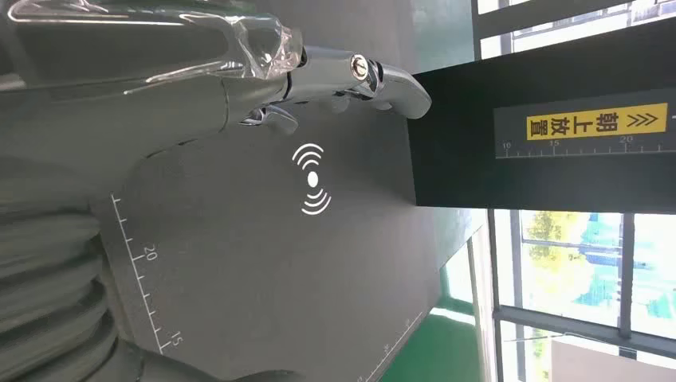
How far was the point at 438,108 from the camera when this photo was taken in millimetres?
327
